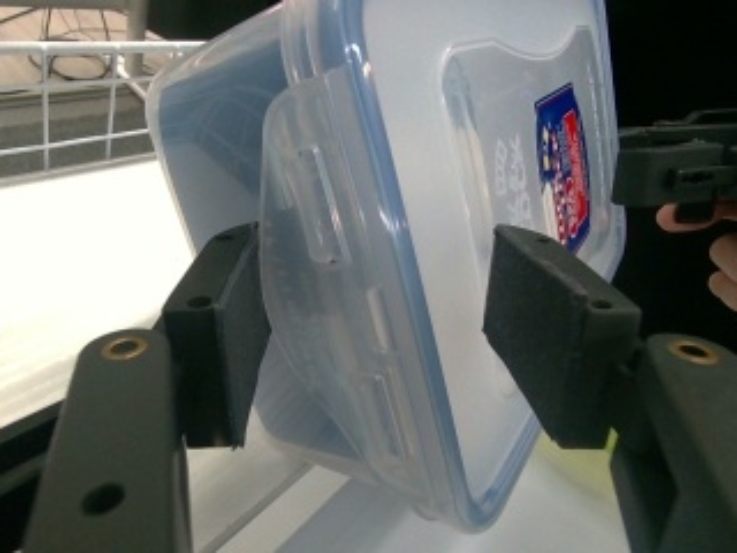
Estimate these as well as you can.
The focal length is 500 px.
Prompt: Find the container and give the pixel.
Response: column 399, row 208

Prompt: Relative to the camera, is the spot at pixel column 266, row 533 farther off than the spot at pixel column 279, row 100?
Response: Yep

